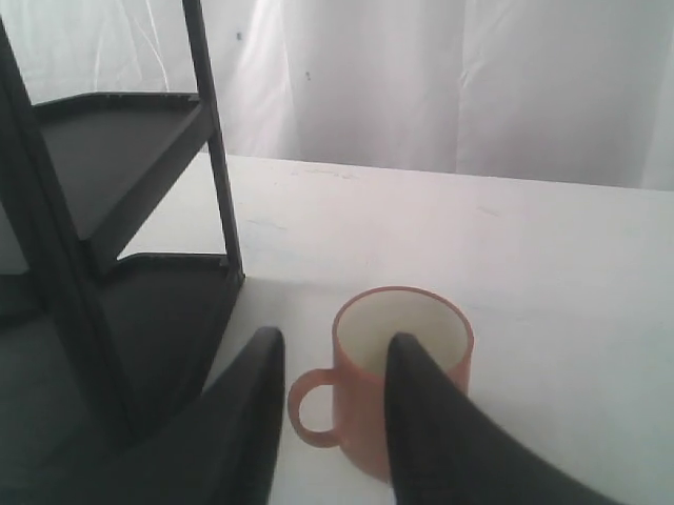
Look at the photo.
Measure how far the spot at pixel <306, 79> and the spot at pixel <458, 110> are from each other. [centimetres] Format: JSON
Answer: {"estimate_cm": 22.1}
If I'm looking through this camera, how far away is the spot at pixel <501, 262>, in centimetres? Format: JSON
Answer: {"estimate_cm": 51.1}
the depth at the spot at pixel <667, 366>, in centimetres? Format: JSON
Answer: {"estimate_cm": 39.5}
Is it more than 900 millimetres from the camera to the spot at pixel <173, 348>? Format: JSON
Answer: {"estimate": false}
